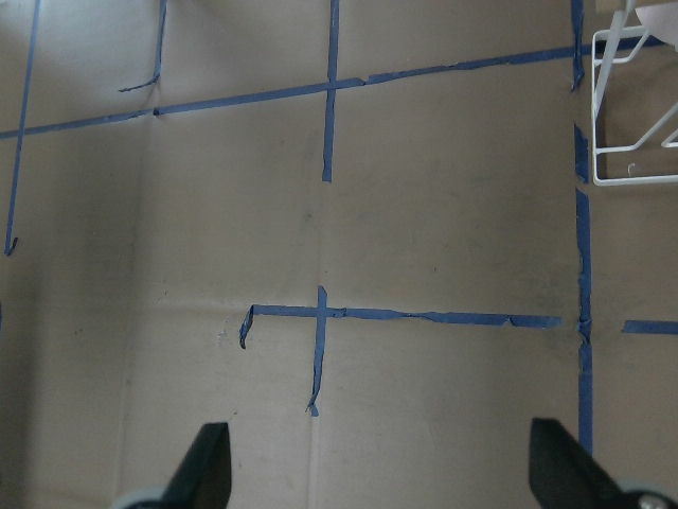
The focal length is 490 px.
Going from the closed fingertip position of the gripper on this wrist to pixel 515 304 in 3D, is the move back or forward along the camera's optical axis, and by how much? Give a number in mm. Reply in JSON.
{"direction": "forward", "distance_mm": 270}

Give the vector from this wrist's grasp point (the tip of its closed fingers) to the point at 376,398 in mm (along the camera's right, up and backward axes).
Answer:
(22, -79, -307)

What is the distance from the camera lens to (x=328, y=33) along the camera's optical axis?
534 millimetres

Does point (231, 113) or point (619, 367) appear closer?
point (619, 367)

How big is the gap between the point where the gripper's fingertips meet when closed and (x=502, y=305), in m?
0.304

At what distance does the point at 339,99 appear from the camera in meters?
0.519

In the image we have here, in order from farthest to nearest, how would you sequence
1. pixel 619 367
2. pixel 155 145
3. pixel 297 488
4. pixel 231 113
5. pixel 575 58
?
pixel 155 145, pixel 231 113, pixel 297 488, pixel 575 58, pixel 619 367

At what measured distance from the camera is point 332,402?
19.04 inches

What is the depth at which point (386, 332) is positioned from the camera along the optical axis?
0.471 metres

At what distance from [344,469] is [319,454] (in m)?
0.029

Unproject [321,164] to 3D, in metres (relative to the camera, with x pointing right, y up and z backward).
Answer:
(-0.021, 0.094, -0.519)

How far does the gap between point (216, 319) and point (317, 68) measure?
0.296 meters

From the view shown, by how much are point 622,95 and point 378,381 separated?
0.329m

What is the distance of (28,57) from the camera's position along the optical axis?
0.724 meters

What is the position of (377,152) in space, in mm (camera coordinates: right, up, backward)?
(37, 103, -496)

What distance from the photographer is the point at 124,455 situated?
0.571 meters

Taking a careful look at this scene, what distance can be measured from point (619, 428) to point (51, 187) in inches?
28.16

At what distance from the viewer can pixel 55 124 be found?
0.683 metres

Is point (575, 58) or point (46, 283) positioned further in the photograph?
point (46, 283)

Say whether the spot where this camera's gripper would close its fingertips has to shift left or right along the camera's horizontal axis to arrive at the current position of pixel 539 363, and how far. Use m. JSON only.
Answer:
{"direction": "right", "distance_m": 0.157}

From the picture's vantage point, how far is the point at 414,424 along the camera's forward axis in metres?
0.451

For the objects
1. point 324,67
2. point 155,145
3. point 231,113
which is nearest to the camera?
point 324,67

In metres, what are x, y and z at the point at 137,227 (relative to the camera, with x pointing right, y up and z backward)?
(-0.250, 0.033, -0.604)

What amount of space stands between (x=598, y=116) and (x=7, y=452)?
2.599 ft

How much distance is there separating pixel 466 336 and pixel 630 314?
0.132 meters

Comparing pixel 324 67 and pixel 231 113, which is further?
pixel 231 113

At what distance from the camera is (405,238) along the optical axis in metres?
0.475
